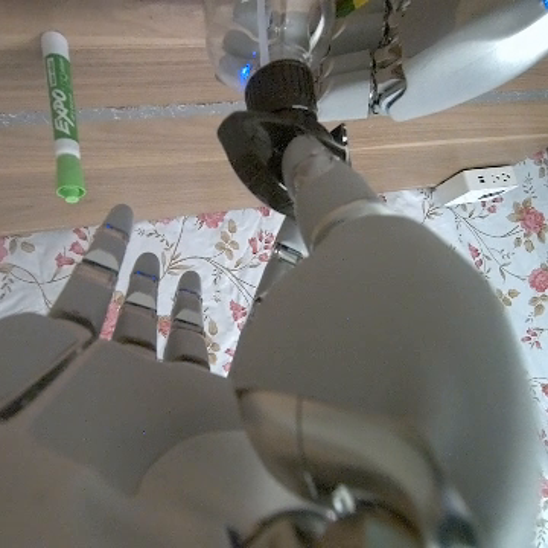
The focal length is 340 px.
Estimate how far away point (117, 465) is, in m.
0.053
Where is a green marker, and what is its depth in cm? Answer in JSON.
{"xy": [72, 191], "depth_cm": 23.2}
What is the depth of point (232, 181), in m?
0.530
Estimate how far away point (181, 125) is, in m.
0.379
